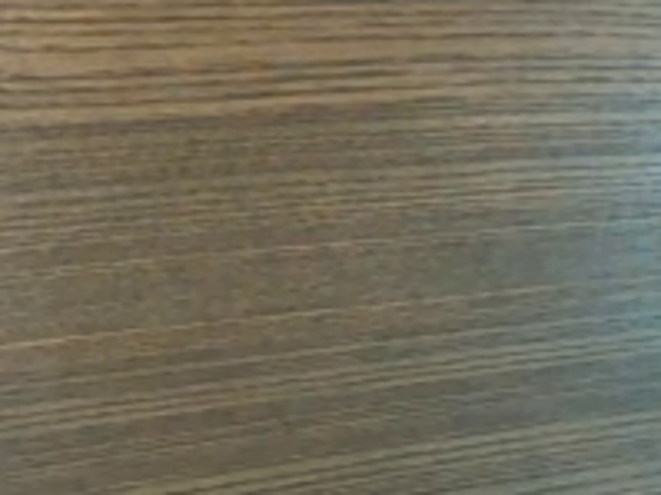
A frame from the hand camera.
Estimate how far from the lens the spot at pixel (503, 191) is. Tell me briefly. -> 25.8 cm, roughly.
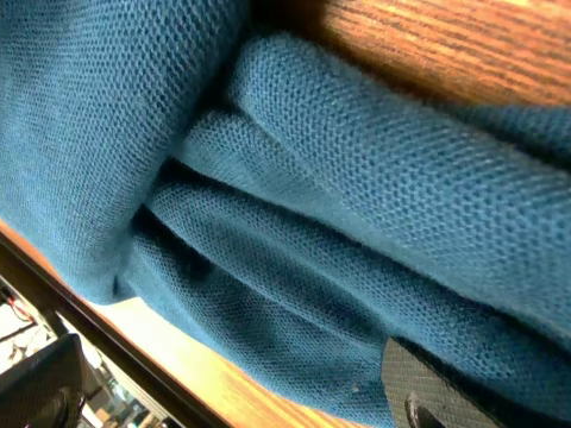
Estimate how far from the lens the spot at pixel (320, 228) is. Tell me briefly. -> 8.4 cm, roughly.
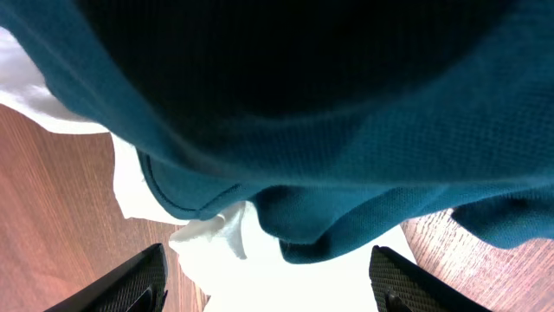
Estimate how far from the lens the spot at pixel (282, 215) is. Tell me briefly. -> 12.9 cm, roughly.
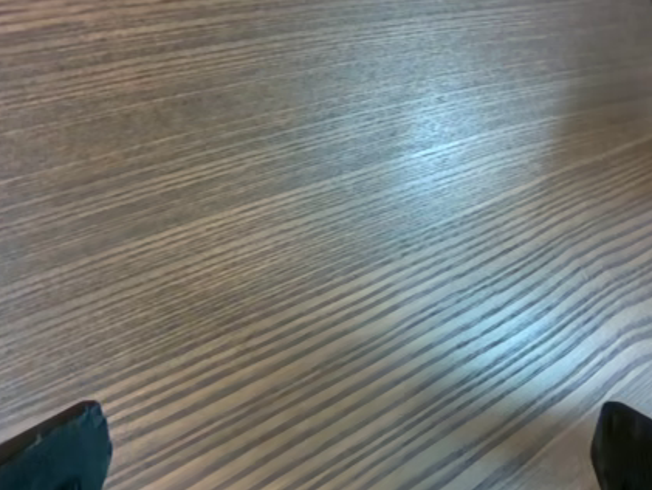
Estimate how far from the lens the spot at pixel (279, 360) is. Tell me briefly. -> 21.5 cm, roughly.
